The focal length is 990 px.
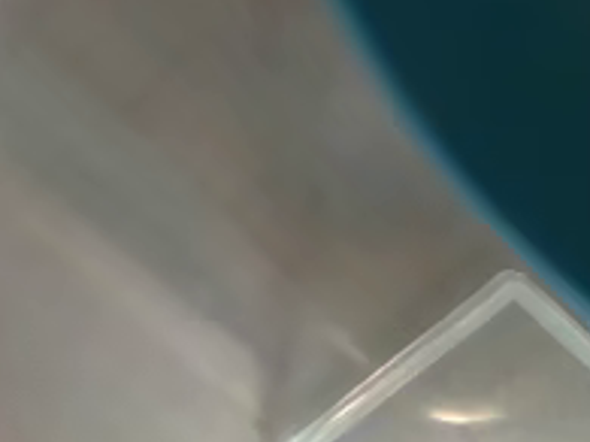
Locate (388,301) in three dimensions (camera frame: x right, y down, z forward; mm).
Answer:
(17, 15, 188)

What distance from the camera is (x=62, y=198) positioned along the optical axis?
18.6cm

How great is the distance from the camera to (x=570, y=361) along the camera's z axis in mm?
189

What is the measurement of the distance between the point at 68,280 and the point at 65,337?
1.4 centimetres

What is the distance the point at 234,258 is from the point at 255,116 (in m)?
0.029

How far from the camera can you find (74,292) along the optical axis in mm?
195

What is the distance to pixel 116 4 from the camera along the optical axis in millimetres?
169

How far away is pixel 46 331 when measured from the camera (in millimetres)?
199

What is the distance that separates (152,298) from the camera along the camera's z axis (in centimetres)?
19.3

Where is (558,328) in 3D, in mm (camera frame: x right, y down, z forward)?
(48, 20, 187)

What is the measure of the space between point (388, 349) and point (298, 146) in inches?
1.77

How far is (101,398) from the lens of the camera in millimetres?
205

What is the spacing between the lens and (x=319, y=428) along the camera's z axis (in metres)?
0.202

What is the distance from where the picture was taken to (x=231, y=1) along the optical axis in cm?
16.7

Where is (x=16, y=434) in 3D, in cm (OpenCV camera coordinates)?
(-6.2, 4.8, 21.2)

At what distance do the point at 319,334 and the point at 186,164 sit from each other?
0.043 m

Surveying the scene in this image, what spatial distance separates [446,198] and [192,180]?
0.150ft
